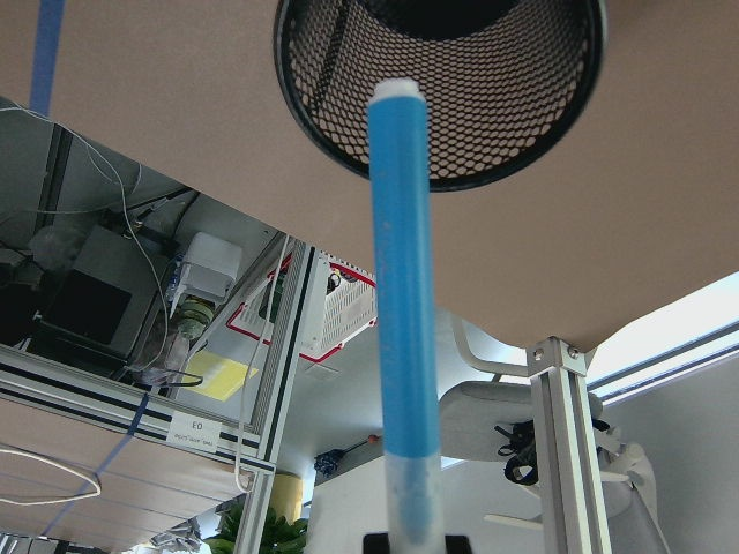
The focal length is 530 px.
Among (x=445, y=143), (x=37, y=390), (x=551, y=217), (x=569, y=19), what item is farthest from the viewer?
(x=37, y=390)

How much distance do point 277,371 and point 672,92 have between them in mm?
893

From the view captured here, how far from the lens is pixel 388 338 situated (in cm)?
11.7

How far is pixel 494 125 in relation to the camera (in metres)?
0.202

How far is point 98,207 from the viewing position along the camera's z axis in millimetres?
1519

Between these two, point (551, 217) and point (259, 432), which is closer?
point (551, 217)

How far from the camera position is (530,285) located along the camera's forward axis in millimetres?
410

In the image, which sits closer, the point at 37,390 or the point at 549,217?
the point at 549,217

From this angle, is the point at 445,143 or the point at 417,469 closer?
the point at 417,469

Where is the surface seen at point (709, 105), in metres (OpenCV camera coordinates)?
(0.175, -0.087, 0.273)

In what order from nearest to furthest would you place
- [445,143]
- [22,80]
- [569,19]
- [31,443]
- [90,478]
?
[569,19], [445,143], [22,80], [31,443], [90,478]

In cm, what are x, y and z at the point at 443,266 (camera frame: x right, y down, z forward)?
(5.6, -0.7, 40.0)

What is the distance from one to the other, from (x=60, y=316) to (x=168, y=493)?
1.698 feet

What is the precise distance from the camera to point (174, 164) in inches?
13.36

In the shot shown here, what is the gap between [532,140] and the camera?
183 millimetres

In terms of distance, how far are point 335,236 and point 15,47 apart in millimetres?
214

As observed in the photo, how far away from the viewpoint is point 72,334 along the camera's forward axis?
1284 mm

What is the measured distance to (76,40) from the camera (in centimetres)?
27.4

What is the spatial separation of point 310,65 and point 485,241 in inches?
8.68

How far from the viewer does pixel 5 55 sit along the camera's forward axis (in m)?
0.284

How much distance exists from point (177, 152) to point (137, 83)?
0.049 metres

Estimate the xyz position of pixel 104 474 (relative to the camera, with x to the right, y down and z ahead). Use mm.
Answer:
(-517, 390, 1036)
